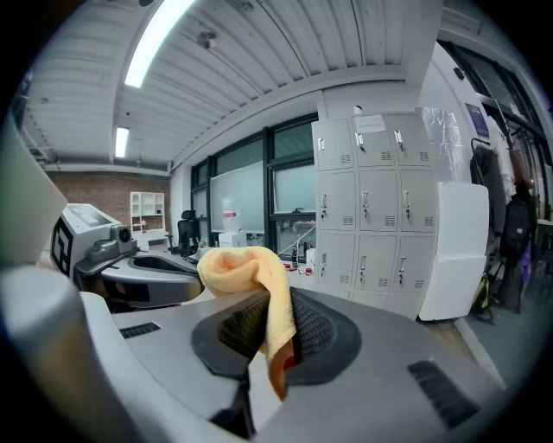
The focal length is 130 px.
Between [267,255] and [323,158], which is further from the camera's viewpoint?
[323,158]

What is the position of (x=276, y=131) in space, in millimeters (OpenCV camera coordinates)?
(-56, -1747, 2241)

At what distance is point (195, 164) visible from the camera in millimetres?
3627

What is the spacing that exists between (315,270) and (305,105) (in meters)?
2.33

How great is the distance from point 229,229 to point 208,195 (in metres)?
1.88

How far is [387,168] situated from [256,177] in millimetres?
2156

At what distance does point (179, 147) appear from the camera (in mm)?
2919

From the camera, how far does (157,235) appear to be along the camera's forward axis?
343.9 centimetres

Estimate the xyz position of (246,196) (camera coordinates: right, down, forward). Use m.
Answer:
(-0.661, -0.504, 2.614)

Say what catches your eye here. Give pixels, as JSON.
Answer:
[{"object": "yellow cloth", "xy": [245, 272]}]

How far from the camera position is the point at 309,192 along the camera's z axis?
197.3 centimetres

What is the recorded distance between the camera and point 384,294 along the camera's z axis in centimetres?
78.9

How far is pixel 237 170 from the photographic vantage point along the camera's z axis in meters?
2.73

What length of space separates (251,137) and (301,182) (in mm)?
1526

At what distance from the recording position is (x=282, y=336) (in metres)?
0.07

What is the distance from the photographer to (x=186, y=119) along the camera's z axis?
1952mm

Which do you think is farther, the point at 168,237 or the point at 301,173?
the point at 168,237

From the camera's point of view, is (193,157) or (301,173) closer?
(301,173)
